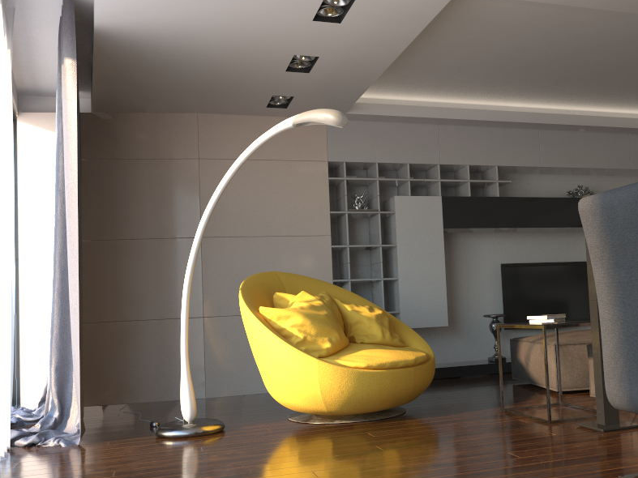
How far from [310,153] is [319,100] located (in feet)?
2.19

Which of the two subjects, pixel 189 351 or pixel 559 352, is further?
pixel 189 351

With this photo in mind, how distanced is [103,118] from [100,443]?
10.4 feet

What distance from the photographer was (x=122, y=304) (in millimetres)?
6331

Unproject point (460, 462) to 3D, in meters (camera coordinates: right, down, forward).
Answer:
(0.62, 0.99, 3.09)

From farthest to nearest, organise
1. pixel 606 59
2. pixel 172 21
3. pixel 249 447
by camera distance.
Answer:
pixel 606 59, pixel 172 21, pixel 249 447

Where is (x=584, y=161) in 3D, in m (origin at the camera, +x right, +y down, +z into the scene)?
(2.84, -0.84, 7.37)

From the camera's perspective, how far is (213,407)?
565cm

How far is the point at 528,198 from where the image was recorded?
7.17 m

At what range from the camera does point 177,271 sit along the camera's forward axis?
20.9 feet

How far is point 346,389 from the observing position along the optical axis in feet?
13.6

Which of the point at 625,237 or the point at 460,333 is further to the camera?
the point at 460,333

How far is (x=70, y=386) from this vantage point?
4667 millimetres

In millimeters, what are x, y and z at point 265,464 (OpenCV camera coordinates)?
(-248, 1051, 3353)

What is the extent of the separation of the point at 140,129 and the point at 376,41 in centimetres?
255

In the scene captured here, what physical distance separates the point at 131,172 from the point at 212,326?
4.90ft

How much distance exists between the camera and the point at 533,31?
16.9 feet

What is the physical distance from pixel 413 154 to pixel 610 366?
209 inches

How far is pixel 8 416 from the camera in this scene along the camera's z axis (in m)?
4.25

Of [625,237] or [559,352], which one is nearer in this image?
[625,237]

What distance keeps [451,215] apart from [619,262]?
531cm

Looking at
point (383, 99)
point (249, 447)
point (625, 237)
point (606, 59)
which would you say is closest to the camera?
point (625, 237)

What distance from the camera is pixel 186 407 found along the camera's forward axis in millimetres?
4435
